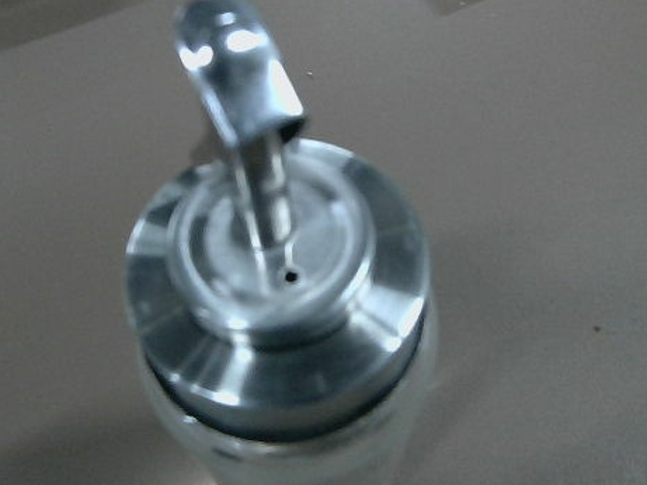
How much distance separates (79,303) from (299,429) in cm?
20.7

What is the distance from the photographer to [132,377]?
0.879 feet

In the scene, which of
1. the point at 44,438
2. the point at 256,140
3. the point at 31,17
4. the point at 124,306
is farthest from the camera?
the point at 31,17

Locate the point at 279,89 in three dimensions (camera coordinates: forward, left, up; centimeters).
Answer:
(7.5, 0.5, 1.8)

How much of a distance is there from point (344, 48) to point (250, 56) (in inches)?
11.33

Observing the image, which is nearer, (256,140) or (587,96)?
(256,140)

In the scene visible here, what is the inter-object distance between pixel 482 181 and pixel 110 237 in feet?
0.575

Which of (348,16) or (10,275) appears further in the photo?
(348,16)

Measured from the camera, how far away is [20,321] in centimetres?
28.2

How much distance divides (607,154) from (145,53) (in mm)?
246

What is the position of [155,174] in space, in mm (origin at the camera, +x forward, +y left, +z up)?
(315, 83, 33)

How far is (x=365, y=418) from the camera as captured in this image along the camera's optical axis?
111 mm

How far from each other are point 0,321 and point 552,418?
232 mm

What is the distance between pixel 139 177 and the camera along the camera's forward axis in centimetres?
31.5

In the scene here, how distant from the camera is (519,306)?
275mm

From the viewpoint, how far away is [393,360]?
103 millimetres

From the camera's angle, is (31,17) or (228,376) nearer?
(228,376)

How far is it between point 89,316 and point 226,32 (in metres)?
0.233

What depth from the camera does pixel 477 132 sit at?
0.319 meters

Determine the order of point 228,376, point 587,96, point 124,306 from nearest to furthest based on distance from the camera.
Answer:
point 228,376
point 124,306
point 587,96

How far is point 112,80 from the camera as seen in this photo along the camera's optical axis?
346 millimetres

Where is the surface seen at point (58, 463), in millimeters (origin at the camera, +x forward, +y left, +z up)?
(254, 102, -85)

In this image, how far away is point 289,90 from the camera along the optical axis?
7.5 centimetres
